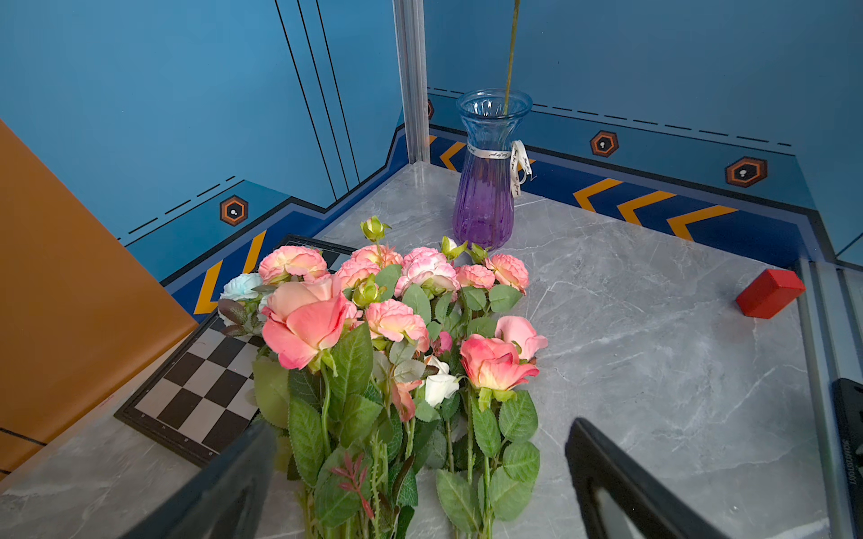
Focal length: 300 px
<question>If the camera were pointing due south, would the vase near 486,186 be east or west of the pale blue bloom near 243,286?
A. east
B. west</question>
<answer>B.</answer>
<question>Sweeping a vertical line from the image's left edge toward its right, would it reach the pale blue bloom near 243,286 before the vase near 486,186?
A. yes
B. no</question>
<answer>A.</answer>
